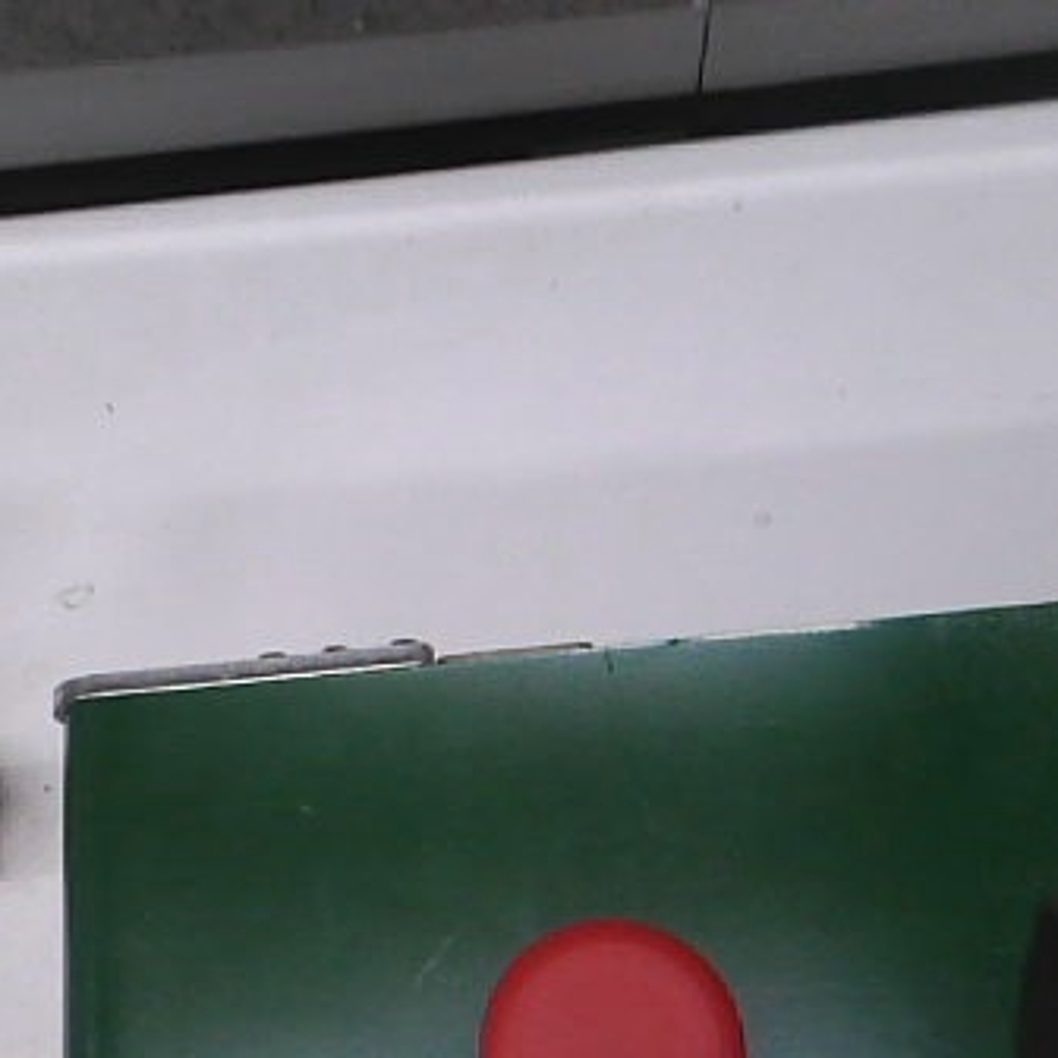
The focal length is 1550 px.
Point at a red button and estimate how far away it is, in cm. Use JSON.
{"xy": [612, 1031], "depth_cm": 22.4}
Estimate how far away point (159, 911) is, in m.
0.306
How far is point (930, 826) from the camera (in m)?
0.304
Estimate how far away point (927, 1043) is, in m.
0.291
